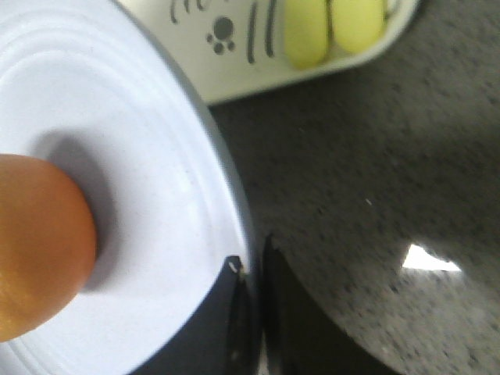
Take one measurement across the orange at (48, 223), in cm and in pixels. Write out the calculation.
Physical span ~ 6.1 cm
Endpoints: (48, 162), (48, 319)
Apparent span = 319 - 162 = 157 px
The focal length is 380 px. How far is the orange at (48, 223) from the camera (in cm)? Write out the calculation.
Depth = focal length * physical span / apparent span = 380 * 6.1 / 157 = 14.8 cm
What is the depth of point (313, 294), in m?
0.201
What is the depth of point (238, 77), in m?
0.208
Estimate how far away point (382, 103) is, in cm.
17.2
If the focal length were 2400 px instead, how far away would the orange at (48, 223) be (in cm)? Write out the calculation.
Depth = focal length * physical span / apparent span = 2400 * 6.1 / 157 = 93.2 cm
